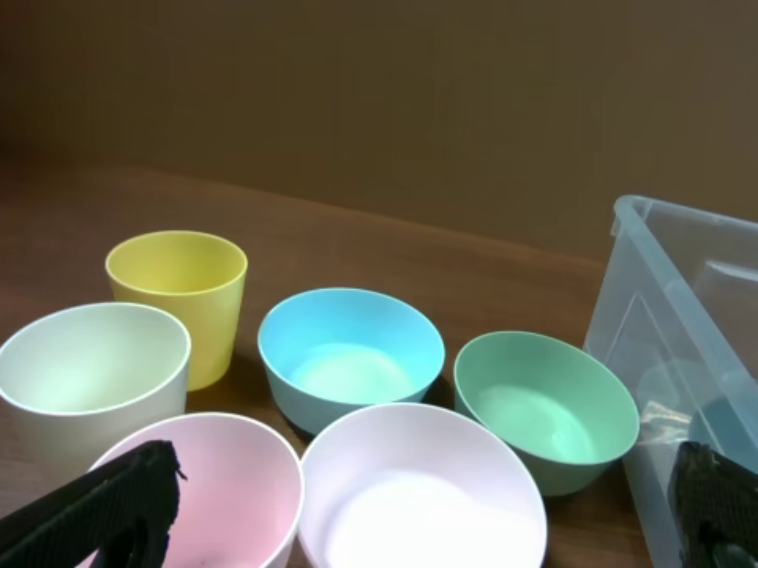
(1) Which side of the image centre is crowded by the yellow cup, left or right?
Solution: left
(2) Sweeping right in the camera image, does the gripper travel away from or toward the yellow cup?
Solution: away from
